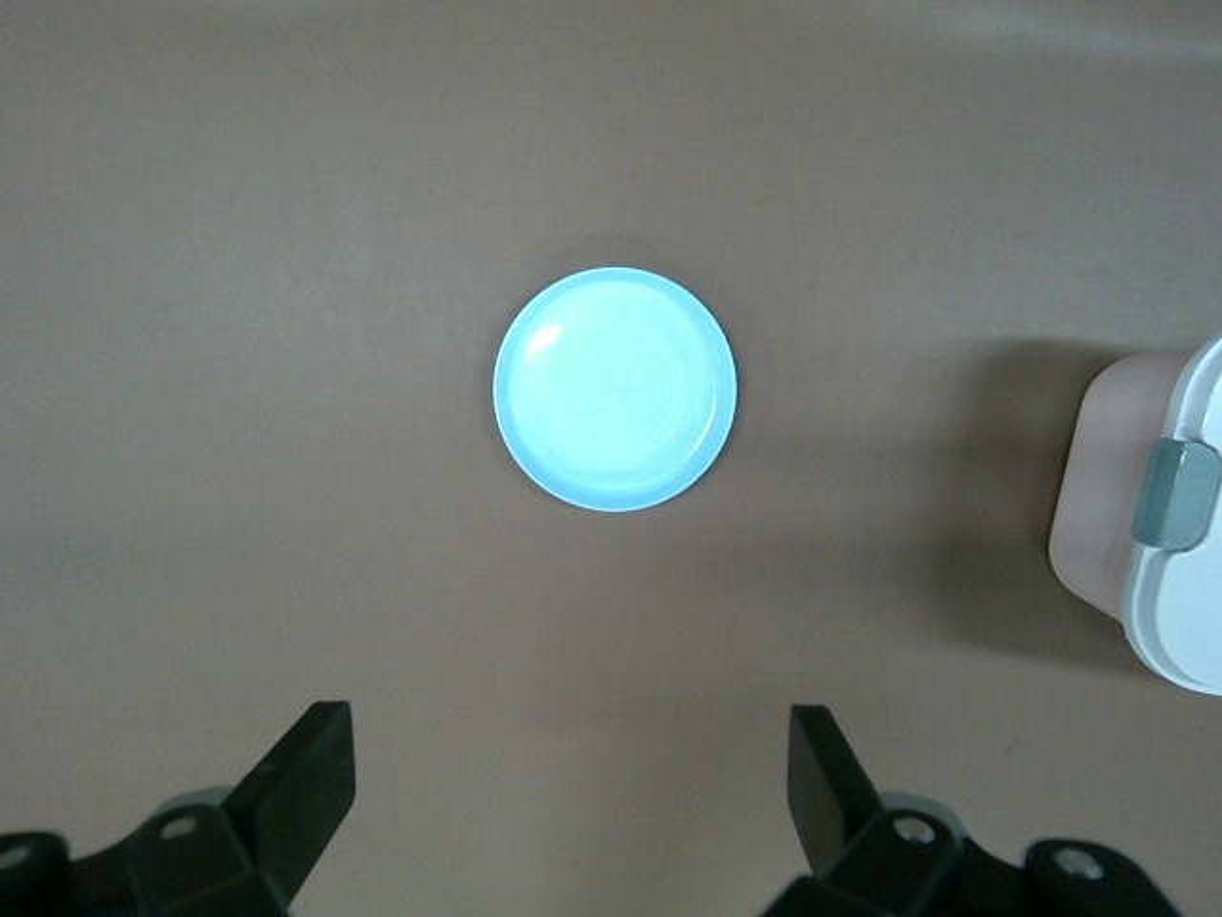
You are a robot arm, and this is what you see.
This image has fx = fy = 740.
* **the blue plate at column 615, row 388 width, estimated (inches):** 7
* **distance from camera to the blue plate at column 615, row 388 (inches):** 23
